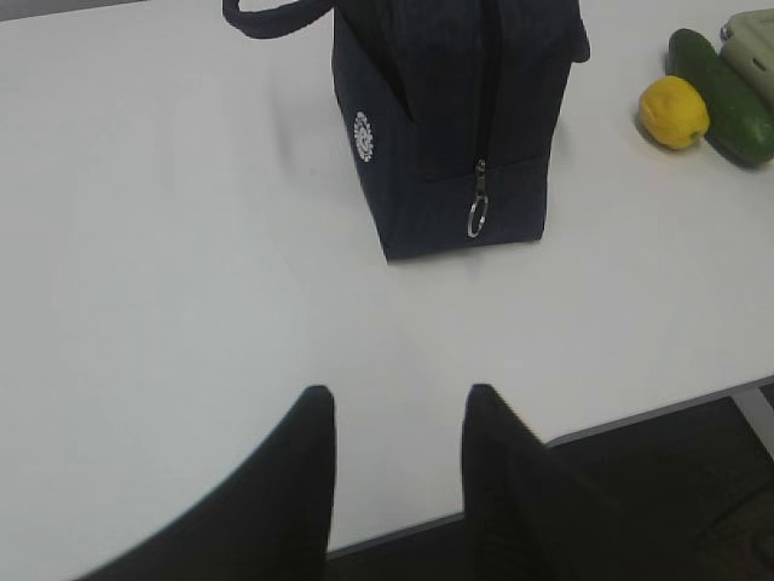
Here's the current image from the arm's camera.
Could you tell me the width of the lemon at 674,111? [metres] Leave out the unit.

0.060

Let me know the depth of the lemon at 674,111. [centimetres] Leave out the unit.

47.2

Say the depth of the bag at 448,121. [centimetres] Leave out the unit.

32.7

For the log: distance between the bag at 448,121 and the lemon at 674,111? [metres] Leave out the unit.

0.244

